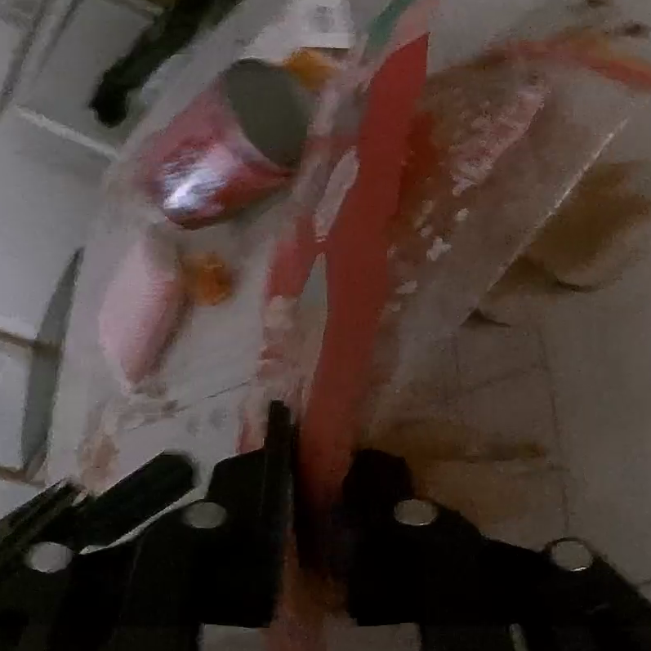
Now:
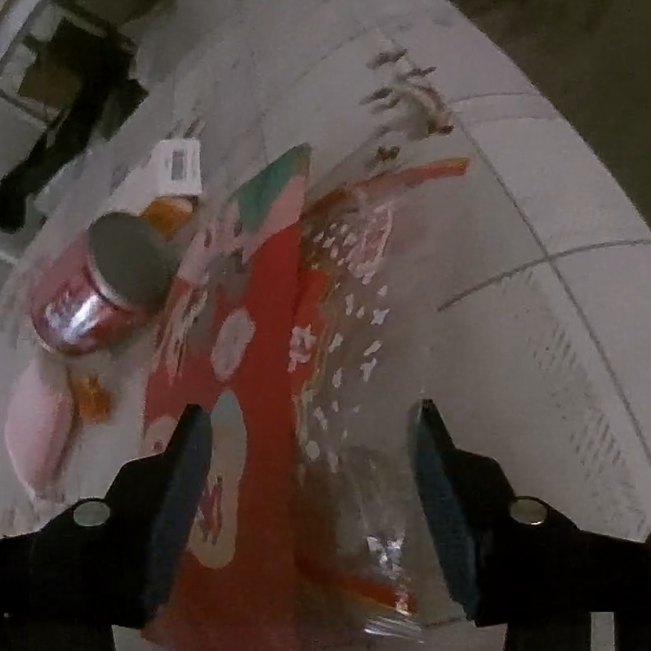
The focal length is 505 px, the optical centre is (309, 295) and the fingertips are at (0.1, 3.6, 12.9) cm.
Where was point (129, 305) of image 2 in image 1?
[264, 162]
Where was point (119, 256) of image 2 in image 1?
[256, 105]
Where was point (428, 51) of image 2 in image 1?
out of view
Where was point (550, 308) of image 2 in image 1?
out of view
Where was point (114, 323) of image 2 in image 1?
[245, 183]
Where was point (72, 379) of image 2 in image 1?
[184, 257]
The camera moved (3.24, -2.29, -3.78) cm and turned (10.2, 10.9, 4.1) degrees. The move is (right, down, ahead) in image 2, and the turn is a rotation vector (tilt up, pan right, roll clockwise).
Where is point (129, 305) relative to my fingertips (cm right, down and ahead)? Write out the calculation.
In image 1: (264, 162)
Lens distortion: too large to triangulate
Depth ~ 25.8 cm
Right of the camera ~ -9.7 cm
Down from the camera ~ 0.6 cm
Offset = (right, down, depth) - fingertips = (-9.7, 0.6, 25.8) - (0.1, 3.6, 12.9) = (-9.8, -3.0, 12.9) cm
Between the fingers? no
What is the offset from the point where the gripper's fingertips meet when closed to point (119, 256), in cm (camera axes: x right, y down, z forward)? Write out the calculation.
In image 1: (256, 105)
Lens distortion: too large to triangulate
Depth ~ 26.8 cm
Right of the camera ~ -10.7 cm
Down from the camera ~ -2.1 cm
Offset = (right, down, depth) - fingertips = (-10.7, -2.1, 26.8) - (0.1, 3.6, 12.9) = (-10.8, -5.7, 13.9) cm
Between the fingers? no
